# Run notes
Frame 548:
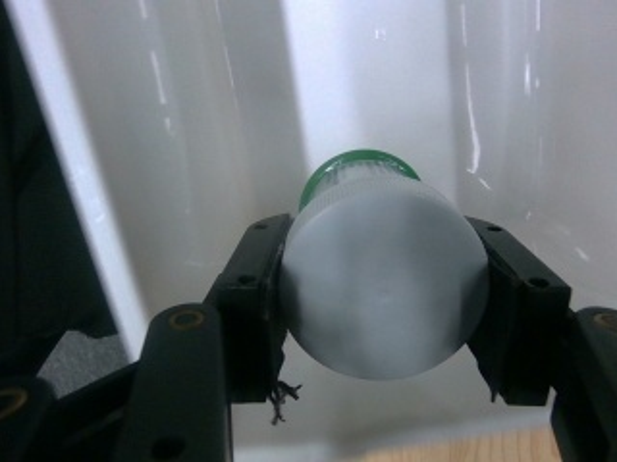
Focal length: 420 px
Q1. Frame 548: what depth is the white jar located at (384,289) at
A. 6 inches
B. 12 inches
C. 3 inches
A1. C

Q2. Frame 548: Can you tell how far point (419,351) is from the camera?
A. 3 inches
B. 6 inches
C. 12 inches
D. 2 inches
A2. A

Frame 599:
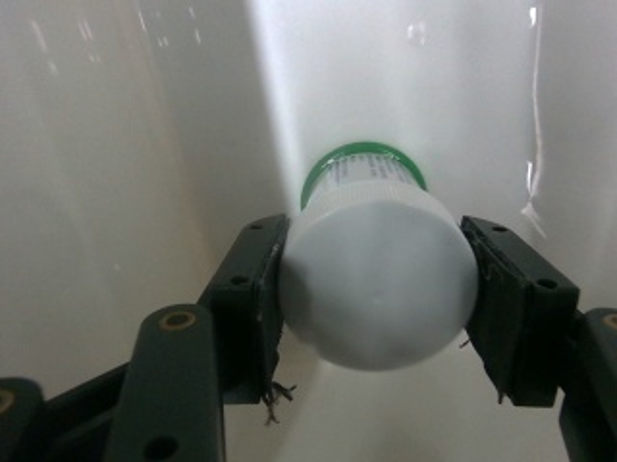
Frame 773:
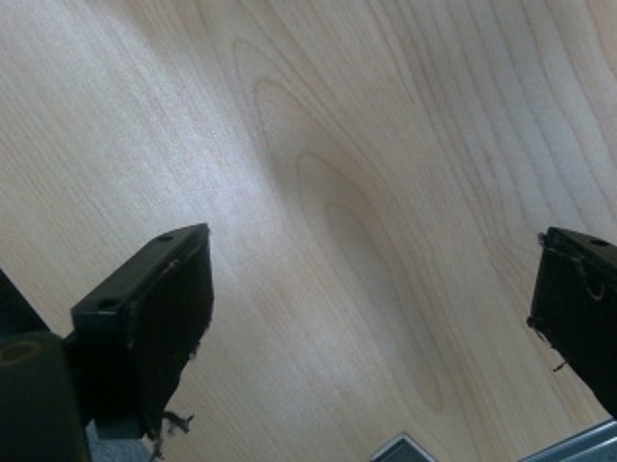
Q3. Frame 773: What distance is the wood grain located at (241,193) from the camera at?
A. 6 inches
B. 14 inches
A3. A

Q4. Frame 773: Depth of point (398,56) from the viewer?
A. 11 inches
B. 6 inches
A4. B

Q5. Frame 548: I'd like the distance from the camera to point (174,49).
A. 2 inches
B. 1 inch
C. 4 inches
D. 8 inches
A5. D

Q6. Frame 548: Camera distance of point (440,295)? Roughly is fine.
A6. 3 inches.

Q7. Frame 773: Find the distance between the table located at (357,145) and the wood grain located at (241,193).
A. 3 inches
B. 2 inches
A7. B

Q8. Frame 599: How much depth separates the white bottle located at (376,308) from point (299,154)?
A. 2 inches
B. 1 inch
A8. A

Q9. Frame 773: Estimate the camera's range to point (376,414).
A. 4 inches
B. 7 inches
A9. B

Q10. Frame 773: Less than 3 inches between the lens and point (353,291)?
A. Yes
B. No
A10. B

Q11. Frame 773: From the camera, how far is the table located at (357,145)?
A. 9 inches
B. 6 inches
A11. B

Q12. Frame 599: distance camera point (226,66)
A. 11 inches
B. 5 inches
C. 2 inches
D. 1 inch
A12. B

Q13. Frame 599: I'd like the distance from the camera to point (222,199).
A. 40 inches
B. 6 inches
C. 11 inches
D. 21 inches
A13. B

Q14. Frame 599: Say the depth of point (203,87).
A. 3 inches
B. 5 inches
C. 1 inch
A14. B

